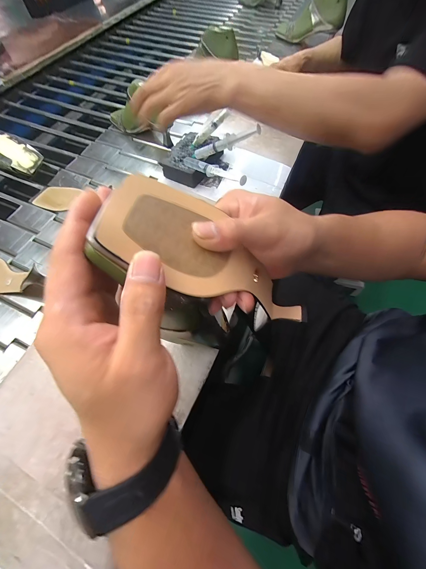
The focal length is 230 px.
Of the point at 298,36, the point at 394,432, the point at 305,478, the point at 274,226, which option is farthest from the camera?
the point at 298,36

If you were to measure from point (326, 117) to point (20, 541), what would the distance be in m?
0.643

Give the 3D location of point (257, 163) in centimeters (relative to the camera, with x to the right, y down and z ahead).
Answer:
(9.9, -27.0, 50.7)

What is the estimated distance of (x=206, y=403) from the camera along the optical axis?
1.544ft

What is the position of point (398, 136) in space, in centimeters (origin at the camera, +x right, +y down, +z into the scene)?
(29.0, -23.1, 35.5)

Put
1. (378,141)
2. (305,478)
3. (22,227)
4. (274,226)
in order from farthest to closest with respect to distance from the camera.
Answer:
(22,227)
(378,141)
(305,478)
(274,226)

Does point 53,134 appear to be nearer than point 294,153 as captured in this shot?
No

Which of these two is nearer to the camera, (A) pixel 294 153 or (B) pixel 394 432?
(B) pixel 394 432

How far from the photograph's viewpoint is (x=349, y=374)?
0.349 m

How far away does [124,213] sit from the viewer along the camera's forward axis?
140mm

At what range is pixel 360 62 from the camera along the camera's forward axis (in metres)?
0.607

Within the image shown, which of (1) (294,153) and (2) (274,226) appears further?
(1) (294,153)

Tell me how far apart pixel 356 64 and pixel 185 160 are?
1.986 ft

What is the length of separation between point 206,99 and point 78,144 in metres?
0.519

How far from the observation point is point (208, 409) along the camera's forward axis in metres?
0.464

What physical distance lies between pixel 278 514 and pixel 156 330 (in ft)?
1.423

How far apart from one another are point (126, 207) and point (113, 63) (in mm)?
1144

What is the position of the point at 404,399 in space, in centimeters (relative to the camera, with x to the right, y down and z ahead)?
(21.5, 12.9, 25.4)

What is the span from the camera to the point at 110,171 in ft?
1.925

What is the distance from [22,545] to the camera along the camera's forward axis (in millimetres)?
234

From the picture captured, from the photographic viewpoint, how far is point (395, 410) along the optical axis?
0.841 feet

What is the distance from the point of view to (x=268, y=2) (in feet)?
3.773

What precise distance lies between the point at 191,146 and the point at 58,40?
1.018 meters
